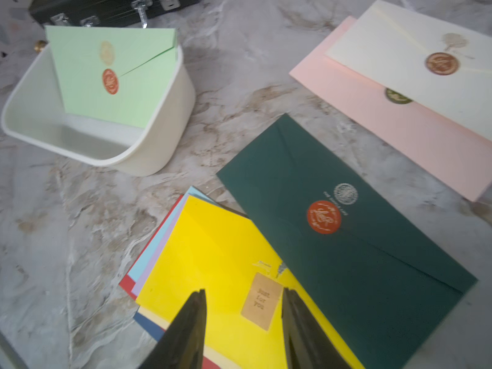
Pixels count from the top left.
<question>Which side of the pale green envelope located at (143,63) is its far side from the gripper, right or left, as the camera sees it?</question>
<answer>left</answer>
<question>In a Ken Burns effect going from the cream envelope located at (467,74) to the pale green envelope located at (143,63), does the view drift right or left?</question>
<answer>left</answer>
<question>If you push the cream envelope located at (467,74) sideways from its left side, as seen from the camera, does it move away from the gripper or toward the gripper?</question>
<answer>away from the gripper</answer>
